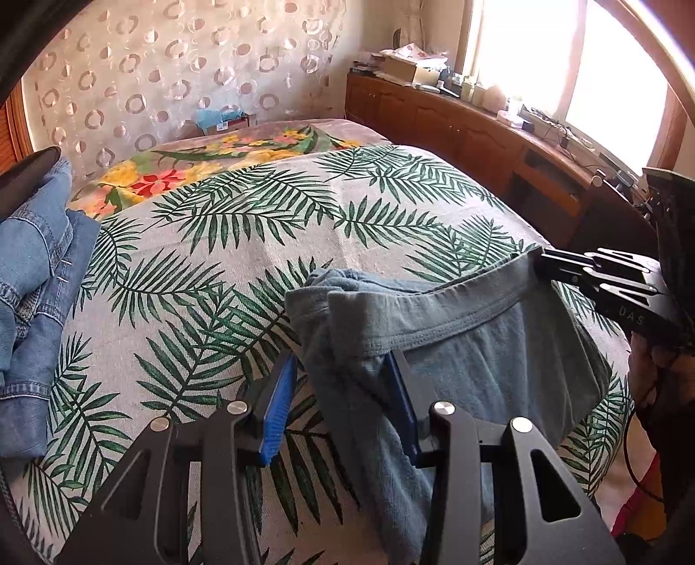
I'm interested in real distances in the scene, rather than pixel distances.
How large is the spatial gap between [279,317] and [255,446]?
4.14 inches

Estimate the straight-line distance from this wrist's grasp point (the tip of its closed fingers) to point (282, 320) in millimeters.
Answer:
52

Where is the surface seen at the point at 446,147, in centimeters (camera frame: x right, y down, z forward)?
(57.8, -78.8, 122.5)

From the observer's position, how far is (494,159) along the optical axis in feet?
3.335

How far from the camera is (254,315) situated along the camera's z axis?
0.167 metres

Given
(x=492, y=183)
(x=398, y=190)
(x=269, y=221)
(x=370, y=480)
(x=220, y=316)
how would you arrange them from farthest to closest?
(x=492, y=183), (x=398, y=190), (x=269, y=221), (x=220, y=316), (x=370, y=480)

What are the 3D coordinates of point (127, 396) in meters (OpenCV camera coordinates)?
(-0.133, 0.065, 0.119)

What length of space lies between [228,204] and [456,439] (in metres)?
0.264

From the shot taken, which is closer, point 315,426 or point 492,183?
point 315,426

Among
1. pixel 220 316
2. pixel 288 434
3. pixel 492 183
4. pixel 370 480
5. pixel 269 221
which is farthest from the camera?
pixel 492 183

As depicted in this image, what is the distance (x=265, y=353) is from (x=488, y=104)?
1.681m

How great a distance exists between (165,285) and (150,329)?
0.131 ft

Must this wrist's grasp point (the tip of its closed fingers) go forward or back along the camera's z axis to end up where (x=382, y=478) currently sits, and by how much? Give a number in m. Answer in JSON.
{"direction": "back", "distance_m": 0.038}

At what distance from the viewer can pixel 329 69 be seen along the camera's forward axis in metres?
1.485

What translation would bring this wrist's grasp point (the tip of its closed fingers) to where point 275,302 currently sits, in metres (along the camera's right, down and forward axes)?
(-0.042, -0.028, 0.042)

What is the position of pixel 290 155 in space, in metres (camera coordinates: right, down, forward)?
(-0.187, -0.511, 0.898)

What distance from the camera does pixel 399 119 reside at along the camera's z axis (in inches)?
55.72

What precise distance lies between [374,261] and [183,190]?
0.787 ft

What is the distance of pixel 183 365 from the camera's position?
0.454 feet

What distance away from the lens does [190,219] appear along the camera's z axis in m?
0.225

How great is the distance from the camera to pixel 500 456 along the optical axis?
61 mm

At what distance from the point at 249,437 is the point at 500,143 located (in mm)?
1383

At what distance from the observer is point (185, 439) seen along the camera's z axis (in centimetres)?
6.4

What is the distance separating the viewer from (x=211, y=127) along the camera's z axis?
1.336 meters

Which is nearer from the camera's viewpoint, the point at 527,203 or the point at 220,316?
the point at 220,316

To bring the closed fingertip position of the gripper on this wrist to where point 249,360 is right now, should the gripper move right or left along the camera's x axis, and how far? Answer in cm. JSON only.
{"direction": "left", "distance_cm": 5.3}

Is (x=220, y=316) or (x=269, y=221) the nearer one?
(x=220, y=316)
